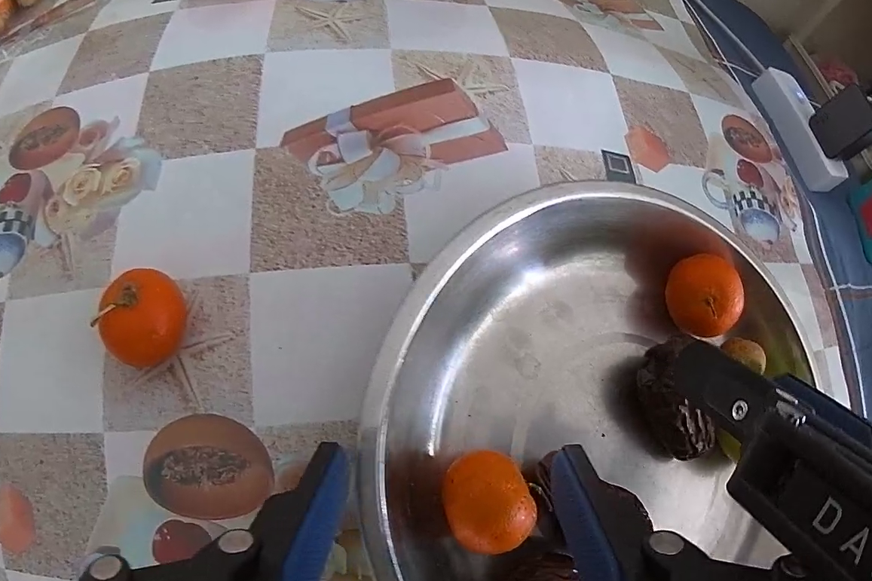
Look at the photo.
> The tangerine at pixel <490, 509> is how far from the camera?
About 14.2 cm.
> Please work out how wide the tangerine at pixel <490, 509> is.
About 2.9 cm.
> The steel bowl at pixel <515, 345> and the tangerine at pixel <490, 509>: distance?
About 7.4 cm.
